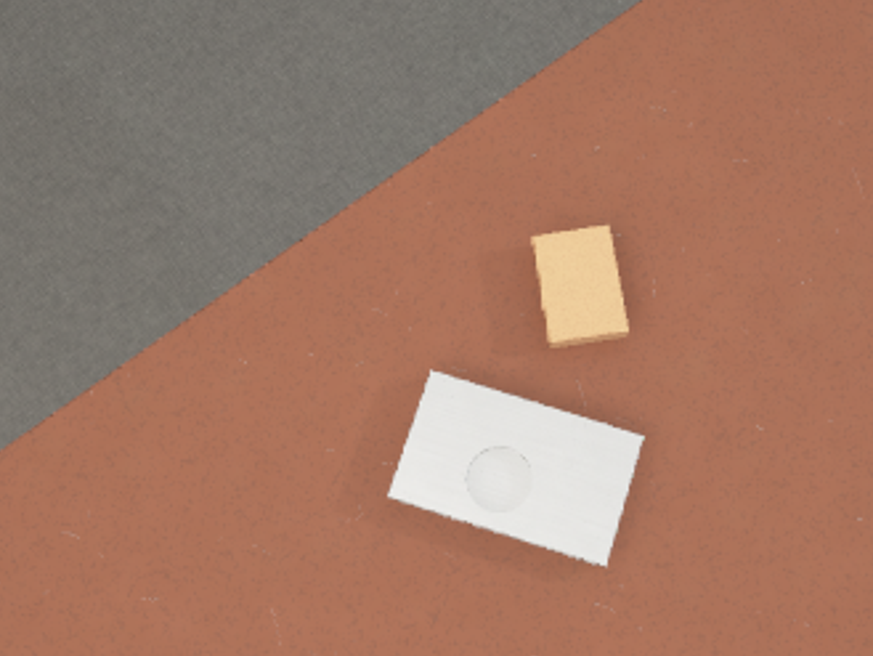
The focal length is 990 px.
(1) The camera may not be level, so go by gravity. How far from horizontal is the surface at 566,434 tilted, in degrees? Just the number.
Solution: 0
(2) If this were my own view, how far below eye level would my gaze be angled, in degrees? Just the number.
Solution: 74
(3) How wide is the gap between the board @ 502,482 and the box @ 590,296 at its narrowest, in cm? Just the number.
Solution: 3
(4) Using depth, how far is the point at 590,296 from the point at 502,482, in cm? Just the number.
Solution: 9
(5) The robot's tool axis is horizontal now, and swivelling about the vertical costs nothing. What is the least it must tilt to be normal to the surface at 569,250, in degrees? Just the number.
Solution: 90
